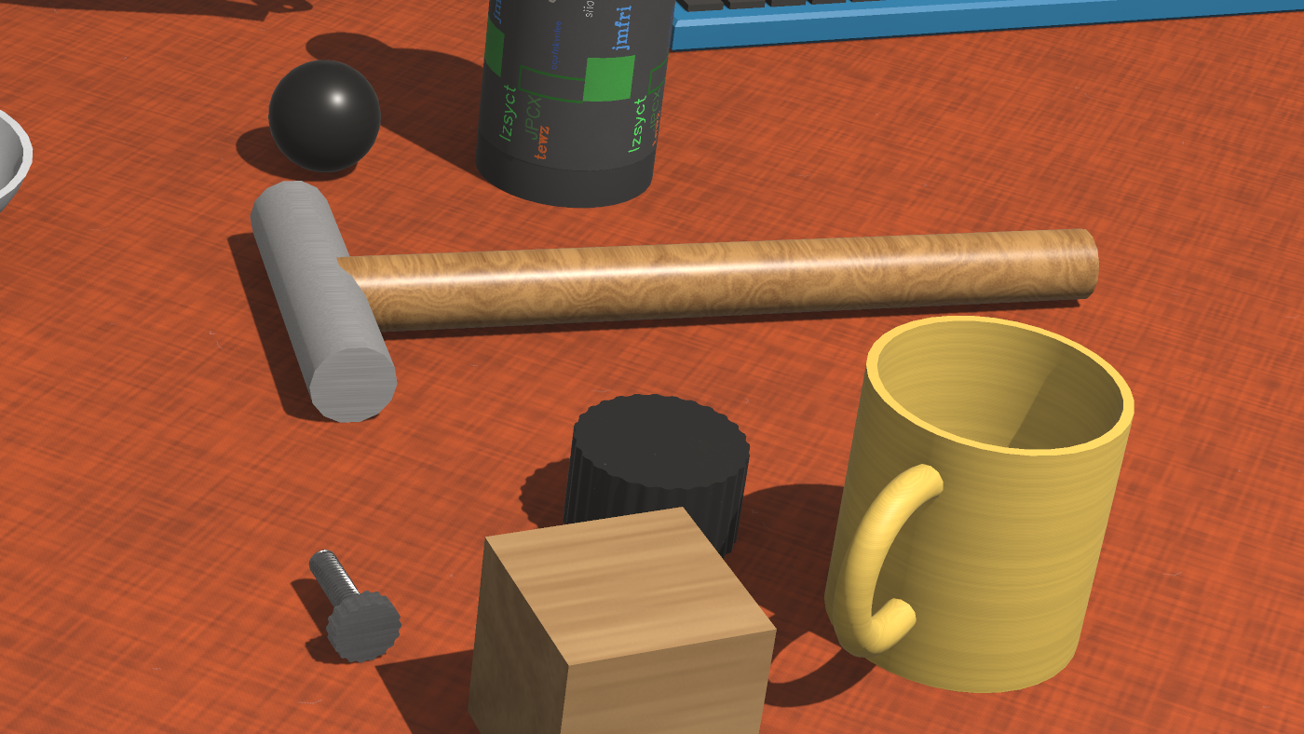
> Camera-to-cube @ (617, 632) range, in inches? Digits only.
25.0
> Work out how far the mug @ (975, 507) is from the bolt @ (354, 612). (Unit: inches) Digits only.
6.5
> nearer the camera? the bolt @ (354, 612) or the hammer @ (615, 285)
bolt
